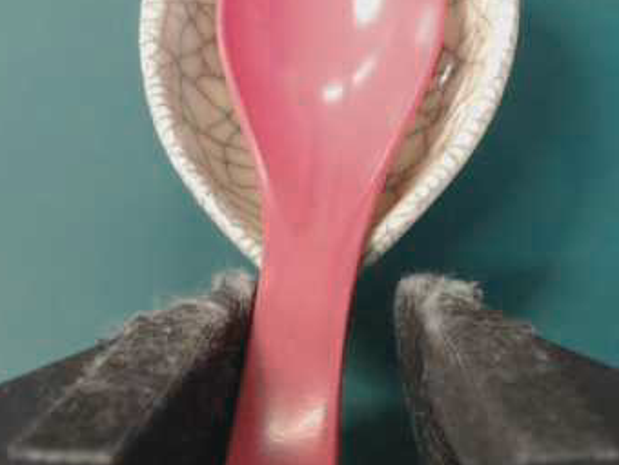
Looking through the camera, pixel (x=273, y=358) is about 16 centimetres away.
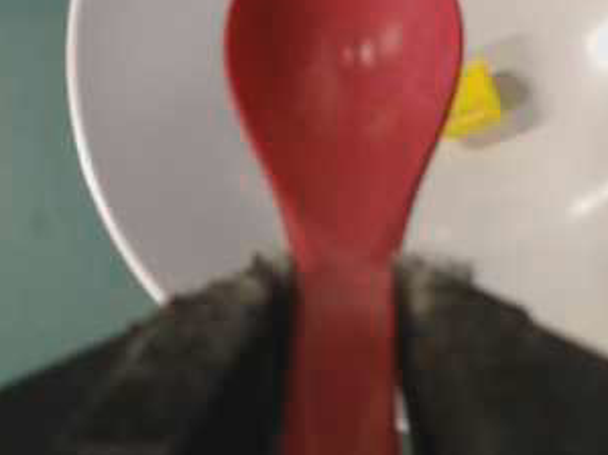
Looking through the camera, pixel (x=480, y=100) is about 26 centimetres away.
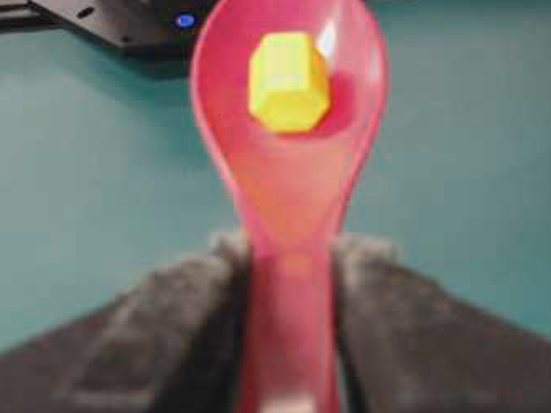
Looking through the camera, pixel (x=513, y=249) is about 51 centimetres away.
